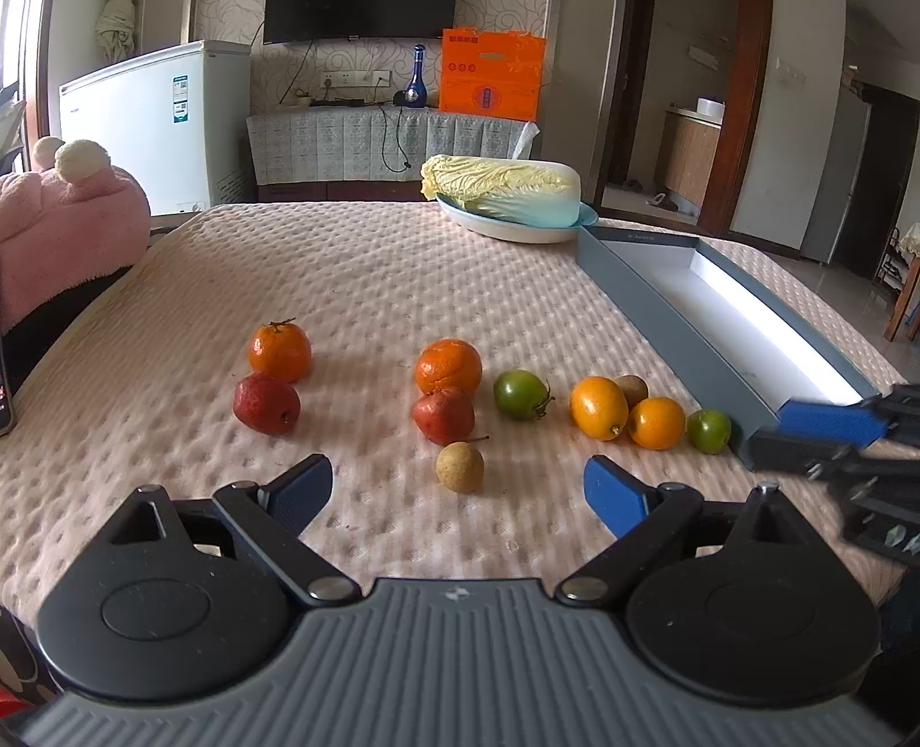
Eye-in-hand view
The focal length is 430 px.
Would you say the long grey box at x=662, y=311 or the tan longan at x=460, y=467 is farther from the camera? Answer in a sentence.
When the long grey box at x=662, y=311 and the tan longan at x=460, y=467 are compared by camera distance, the farther is the long grey box.
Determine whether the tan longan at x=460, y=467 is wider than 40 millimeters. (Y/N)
N
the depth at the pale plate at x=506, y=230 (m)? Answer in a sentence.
Measured from the camera, the pale plate at x=506, y=230 is 0.448 meters away.
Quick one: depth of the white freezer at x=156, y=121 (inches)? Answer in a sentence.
From the lens, the white freezer at x=156, y=121 is about 47.2 inches away.
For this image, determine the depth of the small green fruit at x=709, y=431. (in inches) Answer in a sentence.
From the lens, the small green fruit at x=709, y=431 is about 8.8 inches away.
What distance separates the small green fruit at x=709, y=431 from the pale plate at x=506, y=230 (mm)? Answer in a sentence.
The segment joining the small green fruit at x=709, y=431 and the pale plate at x=506, y=230 has a length of 306 millimeters.
